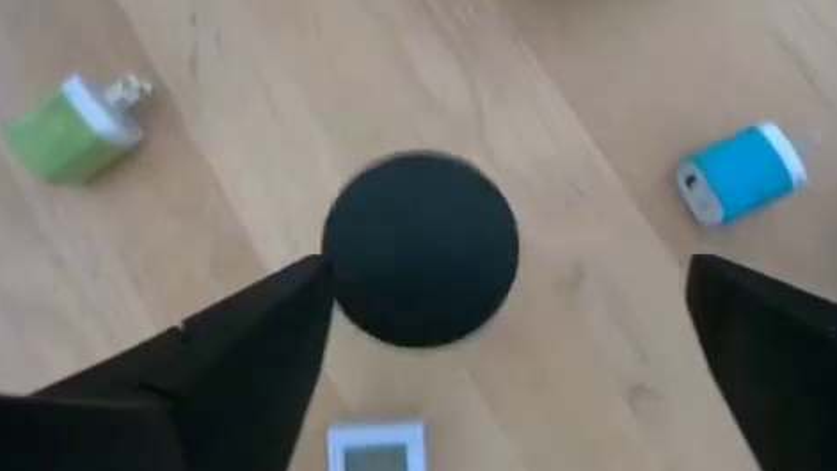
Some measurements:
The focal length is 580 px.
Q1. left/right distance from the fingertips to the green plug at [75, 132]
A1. 0.148 m to the left

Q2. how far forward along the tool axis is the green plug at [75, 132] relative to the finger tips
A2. ~0.103 m

